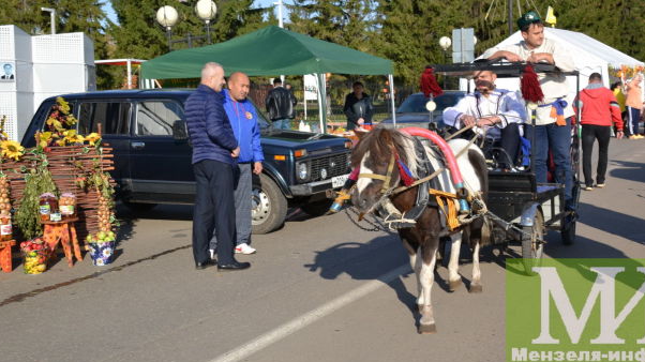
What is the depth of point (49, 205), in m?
8.25
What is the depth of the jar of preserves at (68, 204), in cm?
832.8
